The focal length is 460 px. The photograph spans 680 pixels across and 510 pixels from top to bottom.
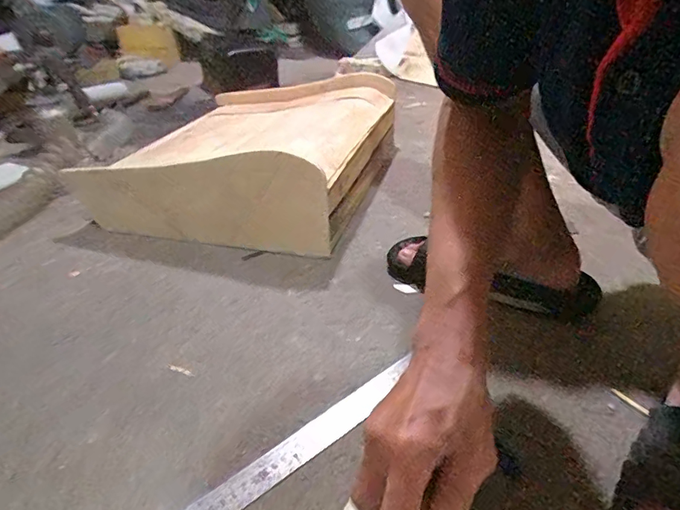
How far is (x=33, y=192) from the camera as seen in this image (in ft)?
2.839

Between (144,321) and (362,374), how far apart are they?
291 millimetres

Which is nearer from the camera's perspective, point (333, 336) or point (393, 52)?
point (333, 336)

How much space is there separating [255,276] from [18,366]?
0.300m

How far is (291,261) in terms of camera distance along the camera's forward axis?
2.277 ft

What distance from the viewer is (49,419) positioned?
46.3 centimetres

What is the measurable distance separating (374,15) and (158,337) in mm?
1825

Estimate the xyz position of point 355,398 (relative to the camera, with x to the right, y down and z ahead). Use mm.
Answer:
(16, 146, 468)

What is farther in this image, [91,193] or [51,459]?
[91,193]

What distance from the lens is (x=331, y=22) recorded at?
1929mm

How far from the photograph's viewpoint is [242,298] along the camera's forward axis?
62.6 centimetres

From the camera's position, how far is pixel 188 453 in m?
0.422

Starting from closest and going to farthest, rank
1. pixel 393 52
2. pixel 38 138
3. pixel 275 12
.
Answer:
pixel 38 138, pixel 393 52, pixel 275 12

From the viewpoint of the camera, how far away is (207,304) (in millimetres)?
616

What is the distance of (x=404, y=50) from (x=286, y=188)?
54.03 inches

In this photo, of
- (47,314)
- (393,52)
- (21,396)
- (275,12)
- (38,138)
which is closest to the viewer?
(21,396)

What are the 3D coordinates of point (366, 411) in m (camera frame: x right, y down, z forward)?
(0.026, 0.155, 0.455)

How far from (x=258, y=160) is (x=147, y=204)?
0.200 metres

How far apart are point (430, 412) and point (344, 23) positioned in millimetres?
1980

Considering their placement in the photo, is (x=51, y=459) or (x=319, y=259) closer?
(x=51, y=459)

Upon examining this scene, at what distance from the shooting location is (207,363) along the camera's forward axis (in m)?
0.519

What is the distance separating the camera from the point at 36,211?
2.863 ft

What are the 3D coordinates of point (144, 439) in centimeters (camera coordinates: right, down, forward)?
(-18.5, 17.5, 43.6)
